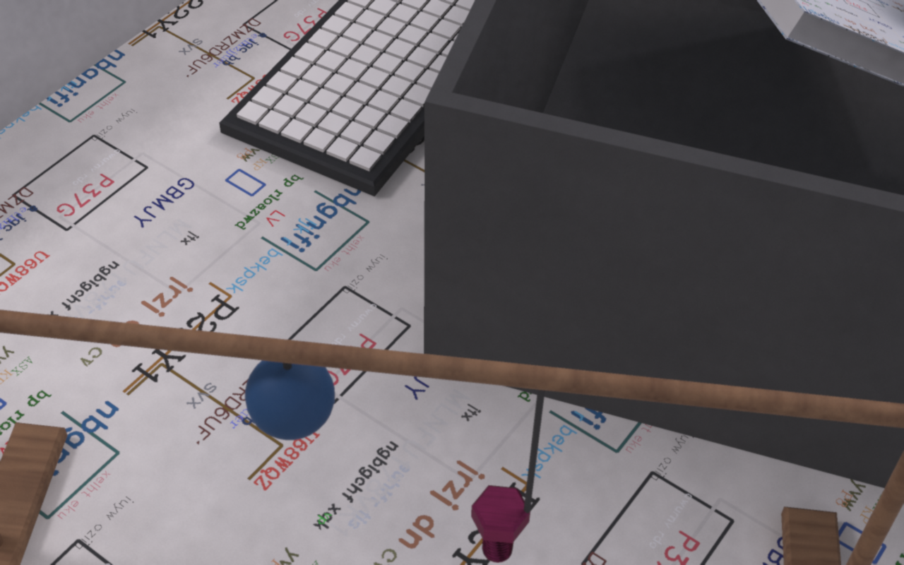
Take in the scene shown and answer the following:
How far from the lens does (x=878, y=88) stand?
1.00 m

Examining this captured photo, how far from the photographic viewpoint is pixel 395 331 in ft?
2.78

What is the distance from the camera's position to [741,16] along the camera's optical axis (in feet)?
3.46

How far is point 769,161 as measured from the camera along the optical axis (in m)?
0.95

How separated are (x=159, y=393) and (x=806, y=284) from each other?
39.2cm

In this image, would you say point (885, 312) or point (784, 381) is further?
point (784, 381)

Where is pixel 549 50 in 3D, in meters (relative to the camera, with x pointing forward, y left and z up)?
(0.934, -0.069, 0.164)

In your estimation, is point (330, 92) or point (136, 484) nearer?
point (136, 484)

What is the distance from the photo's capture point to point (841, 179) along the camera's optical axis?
94.0 centimetres

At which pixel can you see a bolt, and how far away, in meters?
(499, 520), 0.635 meters

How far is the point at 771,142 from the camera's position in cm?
96.3

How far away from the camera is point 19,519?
0.74 metres

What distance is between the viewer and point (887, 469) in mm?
764

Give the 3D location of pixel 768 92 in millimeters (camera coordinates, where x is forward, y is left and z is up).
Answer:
(998, -238, 143)

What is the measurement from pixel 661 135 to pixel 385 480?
350mm

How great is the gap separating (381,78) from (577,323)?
311 mm

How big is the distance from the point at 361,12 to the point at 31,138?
267 mm

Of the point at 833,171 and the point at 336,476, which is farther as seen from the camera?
the point at 833,171
